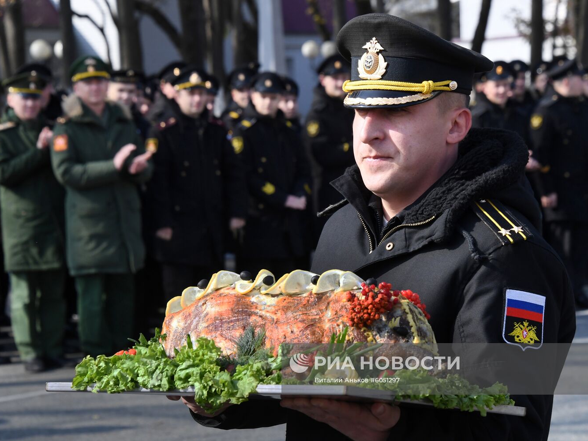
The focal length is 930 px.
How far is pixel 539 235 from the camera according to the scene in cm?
239

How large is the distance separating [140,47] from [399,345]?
53.2ft

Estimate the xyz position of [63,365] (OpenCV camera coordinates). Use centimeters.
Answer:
(-194, 122, 779)

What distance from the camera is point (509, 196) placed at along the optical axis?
96.1 inches

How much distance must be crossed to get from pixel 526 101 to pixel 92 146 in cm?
678

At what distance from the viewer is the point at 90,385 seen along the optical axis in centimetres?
217

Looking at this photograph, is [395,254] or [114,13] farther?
[114,13]

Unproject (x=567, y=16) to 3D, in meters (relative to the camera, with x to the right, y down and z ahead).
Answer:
(10.55, -7.90, 35.83)

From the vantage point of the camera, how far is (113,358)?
7.25 feet

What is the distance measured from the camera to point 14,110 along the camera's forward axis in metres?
7.79

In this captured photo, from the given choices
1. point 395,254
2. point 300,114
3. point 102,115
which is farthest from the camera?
point 300,114

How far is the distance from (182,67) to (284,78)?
296 centimetres

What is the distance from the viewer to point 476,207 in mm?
2397

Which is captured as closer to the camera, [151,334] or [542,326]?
[542,326]

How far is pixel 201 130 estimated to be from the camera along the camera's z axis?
324 inches

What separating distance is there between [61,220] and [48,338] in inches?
39.9

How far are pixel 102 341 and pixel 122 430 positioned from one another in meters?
1.77

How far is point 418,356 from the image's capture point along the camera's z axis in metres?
2.05

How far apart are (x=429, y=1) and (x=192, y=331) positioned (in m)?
45.0

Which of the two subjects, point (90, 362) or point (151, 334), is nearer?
point (90, 362)

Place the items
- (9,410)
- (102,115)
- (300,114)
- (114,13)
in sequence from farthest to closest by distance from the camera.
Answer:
(114,13), (300,114), (102,115), (9,410)

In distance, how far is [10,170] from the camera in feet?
24.6

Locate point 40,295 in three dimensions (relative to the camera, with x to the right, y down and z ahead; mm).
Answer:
(-2164, 643, 7919)
